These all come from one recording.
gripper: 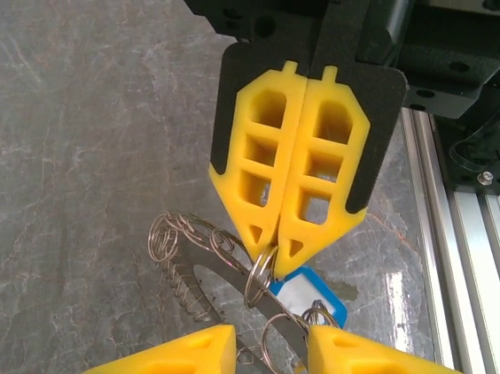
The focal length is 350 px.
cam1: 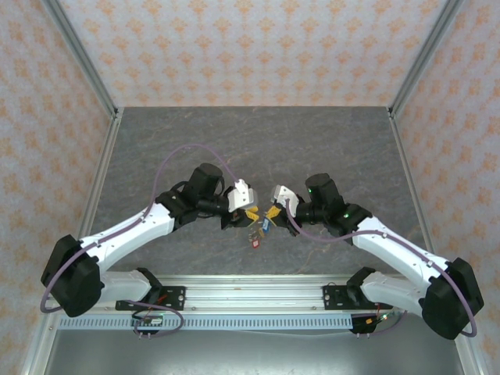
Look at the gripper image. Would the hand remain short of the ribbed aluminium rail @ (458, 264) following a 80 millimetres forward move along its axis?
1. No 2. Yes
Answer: 2.
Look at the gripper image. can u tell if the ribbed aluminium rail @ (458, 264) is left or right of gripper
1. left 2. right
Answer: 2.
